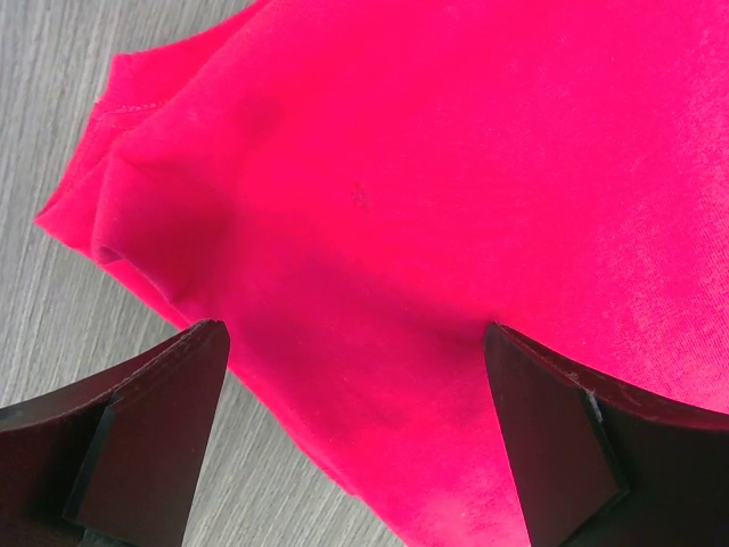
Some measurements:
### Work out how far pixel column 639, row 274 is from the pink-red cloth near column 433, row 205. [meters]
0.066

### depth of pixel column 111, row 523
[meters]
0.080

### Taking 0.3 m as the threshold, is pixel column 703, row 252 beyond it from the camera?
no

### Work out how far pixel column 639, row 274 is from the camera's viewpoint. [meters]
0.135

